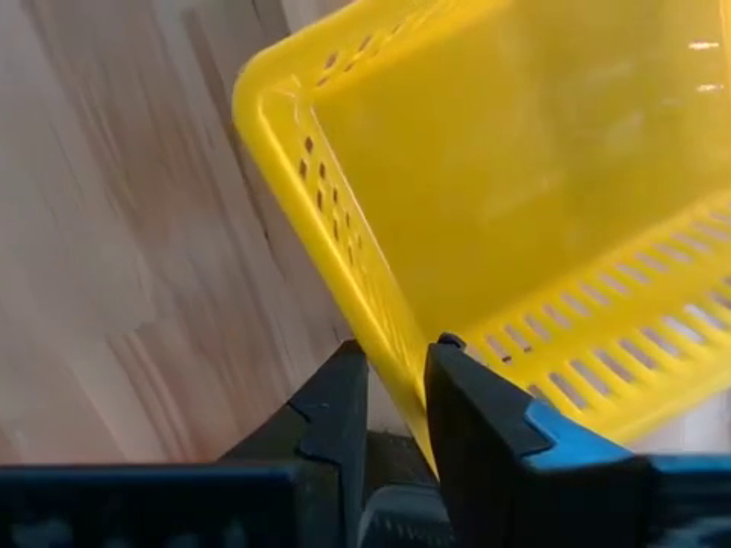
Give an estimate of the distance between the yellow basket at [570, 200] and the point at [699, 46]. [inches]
2.9 in
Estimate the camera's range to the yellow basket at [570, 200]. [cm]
20.4 cm
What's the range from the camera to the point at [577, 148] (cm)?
19.8 cm
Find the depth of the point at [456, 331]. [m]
0.210 m
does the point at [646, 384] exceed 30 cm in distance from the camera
no
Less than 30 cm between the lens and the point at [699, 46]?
yes
